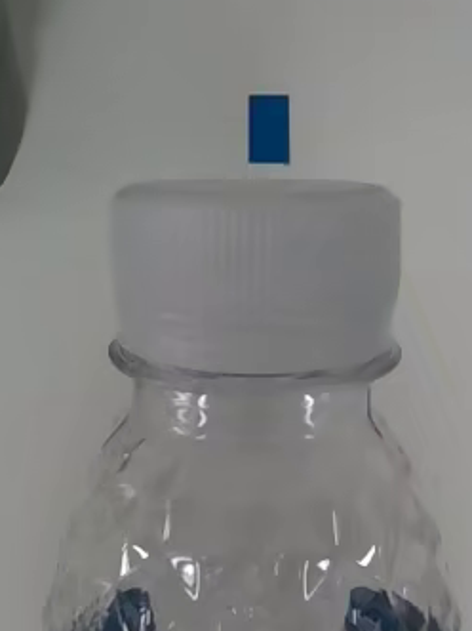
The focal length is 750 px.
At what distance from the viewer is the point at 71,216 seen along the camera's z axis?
1.104ft

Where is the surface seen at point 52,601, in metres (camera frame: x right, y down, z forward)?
(-0.061, 0.095, 0.241)

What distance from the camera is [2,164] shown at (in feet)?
1.11

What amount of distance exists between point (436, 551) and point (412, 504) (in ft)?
0.07

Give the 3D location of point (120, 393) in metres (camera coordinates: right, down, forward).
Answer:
(-0.047, 0.032, 0.304)

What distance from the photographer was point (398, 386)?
306 mm

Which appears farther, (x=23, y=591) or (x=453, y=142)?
(x=453, y=142)

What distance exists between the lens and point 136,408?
0.29m

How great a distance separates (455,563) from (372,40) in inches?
9.78

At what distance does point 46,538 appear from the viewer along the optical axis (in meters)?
0.28

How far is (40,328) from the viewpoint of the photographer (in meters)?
0.32

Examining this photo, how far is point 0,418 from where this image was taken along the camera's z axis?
0.981 ft

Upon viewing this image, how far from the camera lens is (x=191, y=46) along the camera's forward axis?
0.37 meters

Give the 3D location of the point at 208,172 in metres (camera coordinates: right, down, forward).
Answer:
(-0.012, -0.063, 0.346)

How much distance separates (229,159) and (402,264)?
0.09 metres

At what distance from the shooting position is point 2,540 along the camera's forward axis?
0.28 metres

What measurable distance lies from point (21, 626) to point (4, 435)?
74 mm

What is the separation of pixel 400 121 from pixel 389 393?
0.13 m

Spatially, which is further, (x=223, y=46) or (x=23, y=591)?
(x=223, y=46)
